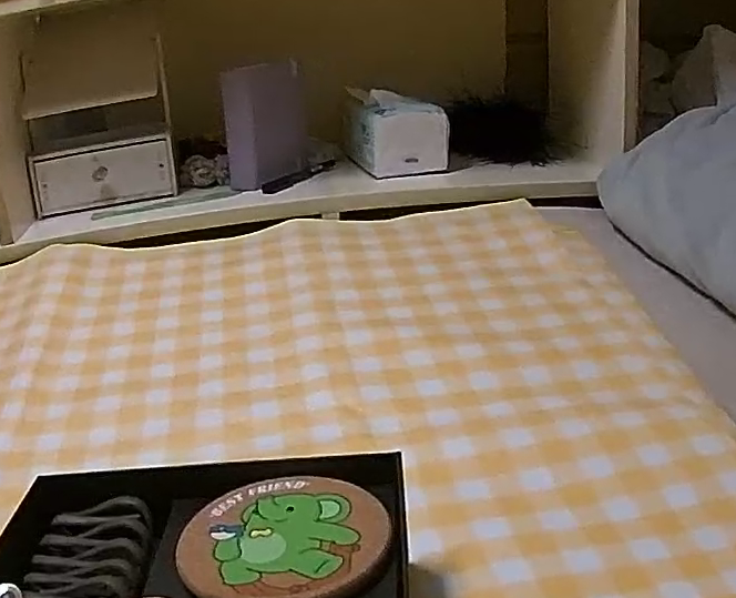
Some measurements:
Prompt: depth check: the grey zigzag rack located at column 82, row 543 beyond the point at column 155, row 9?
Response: nope

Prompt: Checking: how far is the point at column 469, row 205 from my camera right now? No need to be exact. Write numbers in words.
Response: nine hundred twenty-four millimetres

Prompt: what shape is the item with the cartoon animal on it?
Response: round, like a disc

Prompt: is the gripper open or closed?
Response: can't tell, since the gripper's jaws aren't clearly in view.

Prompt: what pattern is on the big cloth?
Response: yellow and white checks

